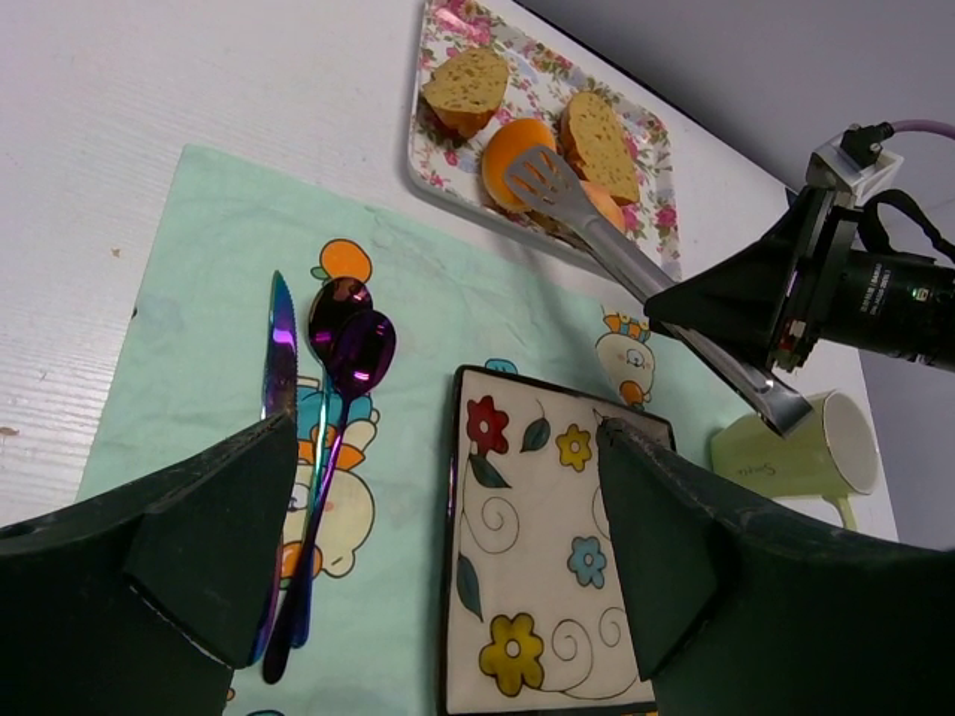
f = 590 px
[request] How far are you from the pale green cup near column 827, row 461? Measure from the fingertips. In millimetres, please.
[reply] 400 millimetres
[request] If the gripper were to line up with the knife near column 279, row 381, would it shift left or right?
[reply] left
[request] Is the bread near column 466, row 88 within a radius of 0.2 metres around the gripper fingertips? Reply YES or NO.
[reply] NO
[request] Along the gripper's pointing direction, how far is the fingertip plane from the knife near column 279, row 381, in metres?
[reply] 0.12 metres
